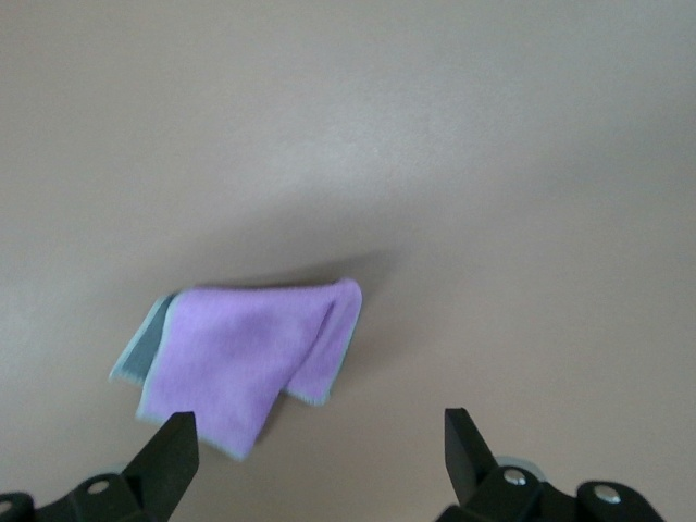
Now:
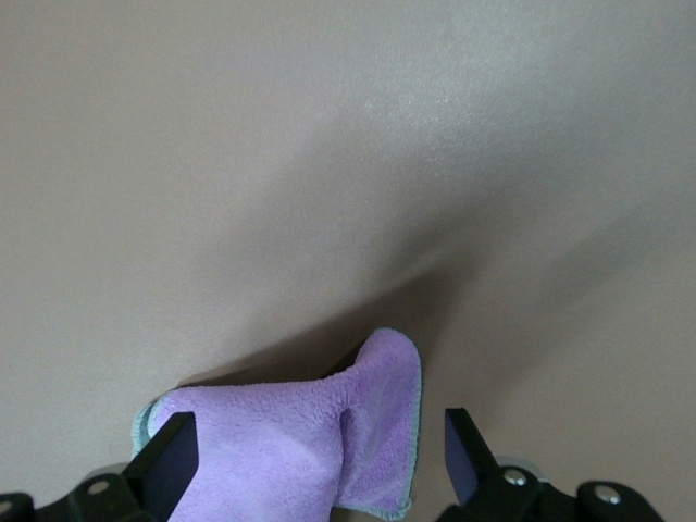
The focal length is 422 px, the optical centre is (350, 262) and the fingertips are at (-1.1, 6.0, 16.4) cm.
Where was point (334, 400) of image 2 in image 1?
[326, 298]
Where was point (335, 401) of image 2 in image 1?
[327, 298]
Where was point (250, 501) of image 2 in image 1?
[226, 375]
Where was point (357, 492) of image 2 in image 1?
[302, 378]
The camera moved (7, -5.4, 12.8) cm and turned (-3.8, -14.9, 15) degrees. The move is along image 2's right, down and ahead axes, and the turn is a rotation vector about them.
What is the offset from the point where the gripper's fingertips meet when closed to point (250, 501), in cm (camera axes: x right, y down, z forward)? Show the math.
Same point in image 1: (226, 375)
Lens distortion: small
Corrected for the turn = (226, 375) rotated by (3.8, 14.9, -15) degrees = (367, 355)
Parallax in y = 355 - 501 = -146 px
Pixels from centre = 355 - 262 = 93 px
Depth = (focal length * move down - pixels from centre * move ahead) / parallax = (422 * (-5.4) - 93 * 12.8) / (-146) = (-2278.8 - 1190.4) / (-146) = -3469.2 / (-146) = 23.8 cm
Right of the camera = (x - centre x) * depth / focal length = (250 - 350) * 23.8 / 422 = -5.6 cm
Down from the camera = (y - centre y) * depth / focal length = (501 - 262) * 23.8 / 422 = 13.5 cm
Offset = (right, down, depth) - fingertips = (-5.6, 13.5, 23.8) - (-1.1, 6.0, 16.4) = (-4.5, 7.5, 7.4) cm
Between the fingers? no
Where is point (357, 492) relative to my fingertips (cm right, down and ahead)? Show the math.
Same point in image 1: (302, 378)
Lens distortion: small
Corrected for the turn = (302, 378) rotated by (3.8, 14.9, -15) degrees = (439, 344)
Parallax in y = 344 - 492 = -148 px
Pixels from centre = 344 - 262 = 82 px
Depth = (focal length * move down - pixels from centre * move ahead) / parallax = (422 * (-5.4) - 82 * 12.8) / (-148) = (-2278.8 - 1049.6) / (-148) = -3328.4 / (-148) = 22.5 cm
Right of the camera = (x - centre x) * depth / focal length = (357 - 350) * 22.5 / 422 = 0.4 cm
Down from the camera = (y - centre y) * depth / focal length = (492 - 262) * 22.5 / 422 = 12.3 cm
Offset = (right, down, depth) - fingertips = (0.4, 12.3, 22.5) - (-1.1, 6.0, 16.4) = (1.5, 6.3, 6.1) cm
Between the fingers? no
